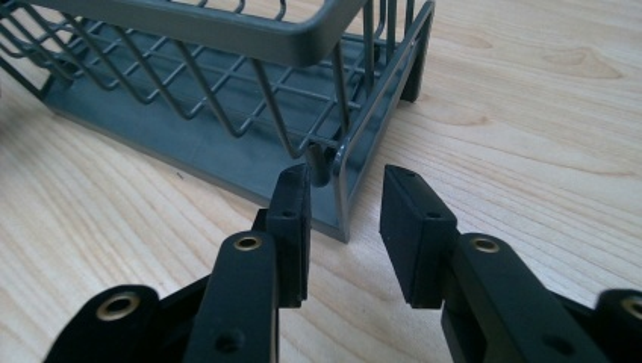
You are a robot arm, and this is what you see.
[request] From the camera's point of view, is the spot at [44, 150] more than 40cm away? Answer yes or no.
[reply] no
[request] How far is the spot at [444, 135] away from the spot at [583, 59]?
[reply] about 9.7cm
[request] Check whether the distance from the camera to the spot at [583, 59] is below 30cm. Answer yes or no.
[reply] yes
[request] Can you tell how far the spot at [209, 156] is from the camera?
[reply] about 16.7cm
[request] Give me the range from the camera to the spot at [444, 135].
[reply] about 17.0cm
